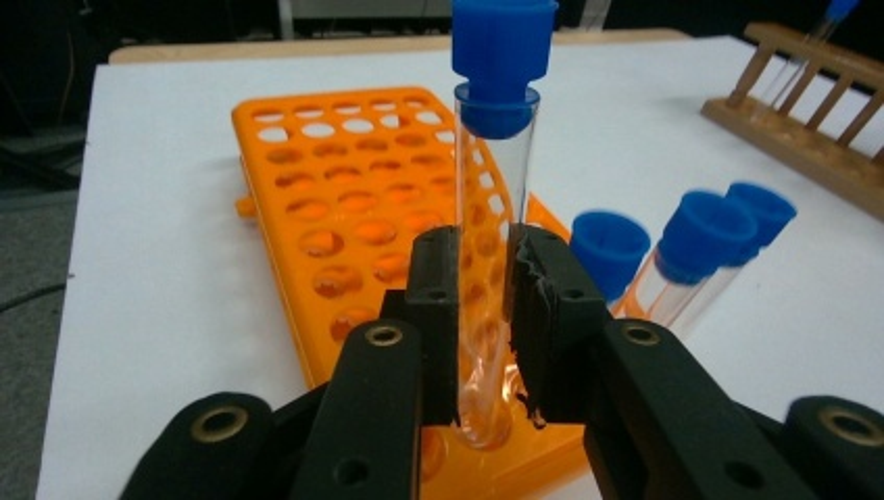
Given the location of the wooden tube rack at (820, 155), what camera-frame translation (left/right, up/down, forward/back) would bring the blue cap at (709, 228) to it?
(A) 266 mm to the left / 77 mm down / 288 mm forward (B) 266 mm to the right / 77 mm up / 288 mm forward (C) 266 mm to the right / 77 mm down / 288 mm forward (D) 266 mm to the left / 77 mm up / 288 mm forward
Answer:
(B)
i want the blue cap at (709, 228) where the orange rack at (349, 151) is. how far left/right, up/down and forward/back in camera terms?
(A) 106 mm to the left / 47 mm down / 139 mm forward (B) 106 mm to the left / 47 mm up / 139 mm forward (C) 106 mm to the right / 47 mm down / 139 mm forward (D) 106 mm to the right / 47 mm up / 139 mm forward
Answer:
(B)
Suppose the orange rack at (349, 151) doesn't move. Would the blue-capped tube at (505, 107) have to travel farther from the camera or closer to the camera to reach it?
(A) farther (B) closer
Answer:
(A)
